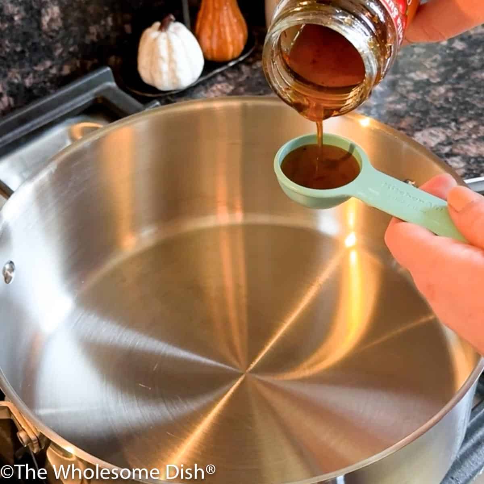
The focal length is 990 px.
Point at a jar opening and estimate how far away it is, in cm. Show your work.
Location: (321, 61)
Edge pixels: (270, 28), (369, 92)
Size in pixels = √((369 - 270)² + (92 - 28)²) = 118 px
Actual size ≈ 5.8 cm
Distance from the camera = focal length · actual size / size in pixels = 990 · 5.8 / 118 = 48.7 cm
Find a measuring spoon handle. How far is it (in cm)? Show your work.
Location: (405, 202)
Edge pixels: (357, 178), (465, 239)
Size in pixels = √((465 - 357)² + (239 - 178)²) = 124 px
Actual size ≈ 5.8 cm
Distance from the camera = focal length · actual size / size in pixels = 990 · 5.8 / 124 = 46.3 cm
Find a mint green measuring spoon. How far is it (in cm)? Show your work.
Location: (370, 190)
Edge pixels: (275, 157), (464, 238)
Size in pixels = √((464 - 275)² + (238 - 157)²) = 206 px
Actual size ≈ 10.0 cm
Distance from the camera = focal length · actual size / size in pixels = 990 · 10.0 / 206 = 48.1 cm
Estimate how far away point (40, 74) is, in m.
0.632
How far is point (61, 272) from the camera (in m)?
0.589
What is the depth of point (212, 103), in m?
0.591
